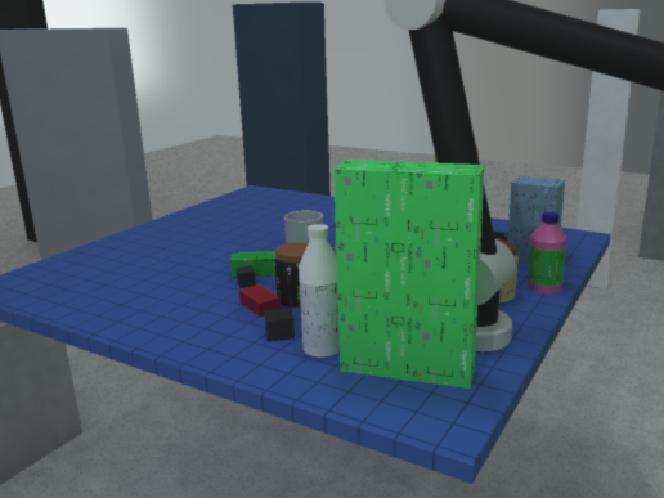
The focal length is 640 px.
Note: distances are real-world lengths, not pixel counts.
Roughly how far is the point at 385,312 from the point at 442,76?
34.0 cm

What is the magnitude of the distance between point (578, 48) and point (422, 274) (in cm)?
37.6

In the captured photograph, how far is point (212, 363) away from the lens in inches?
38.36

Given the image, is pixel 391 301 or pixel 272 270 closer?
pixel 391 301

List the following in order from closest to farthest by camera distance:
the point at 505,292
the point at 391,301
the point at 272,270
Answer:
1. the point at 391,301
2. the point at 505,292
3. the point at 272,270

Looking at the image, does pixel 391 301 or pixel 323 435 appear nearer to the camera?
pixel 391 301

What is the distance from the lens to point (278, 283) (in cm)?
114.7

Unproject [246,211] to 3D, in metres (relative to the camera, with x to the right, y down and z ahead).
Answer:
(-0.230, -0.100, 1.730)

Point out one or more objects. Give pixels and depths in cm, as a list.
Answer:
- bottle (319,295): 94.5 cm
- block (279,324): 102.6 cm
- box (408,269): 85.0 cm

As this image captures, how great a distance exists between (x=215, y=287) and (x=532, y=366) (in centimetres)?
61.5

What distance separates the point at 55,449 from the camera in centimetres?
201.3

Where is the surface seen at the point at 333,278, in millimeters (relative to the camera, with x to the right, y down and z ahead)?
(3, 44, 945)

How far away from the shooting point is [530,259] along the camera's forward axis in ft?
3.849

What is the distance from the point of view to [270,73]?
255.2cm

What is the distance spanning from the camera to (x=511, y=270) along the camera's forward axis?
98.0cm

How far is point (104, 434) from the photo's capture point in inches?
81.79

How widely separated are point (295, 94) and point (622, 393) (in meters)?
1.627

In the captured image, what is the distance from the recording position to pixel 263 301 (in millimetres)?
1113
